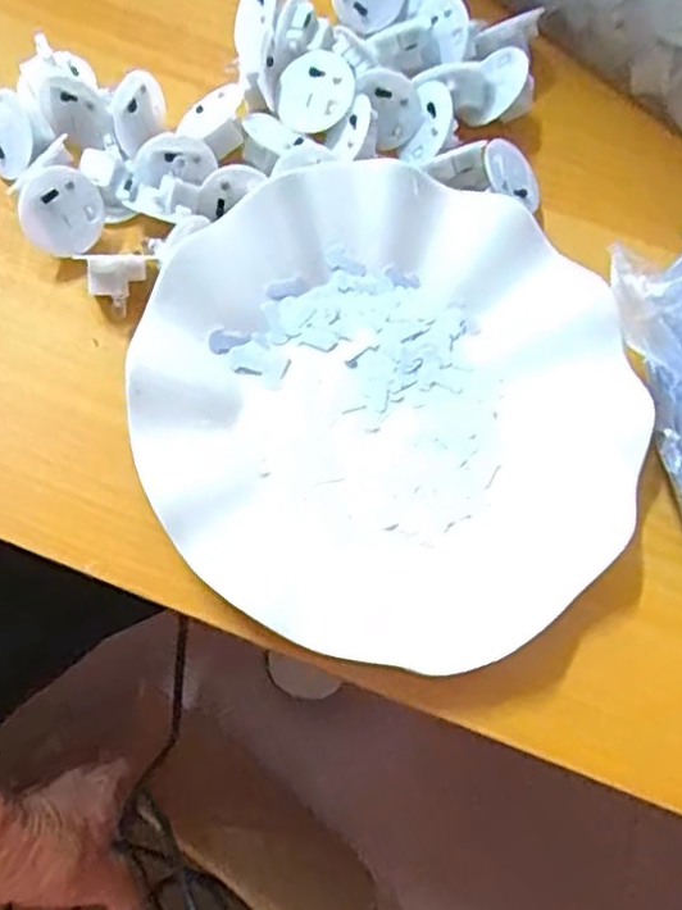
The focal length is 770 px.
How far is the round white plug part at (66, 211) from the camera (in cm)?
30.2
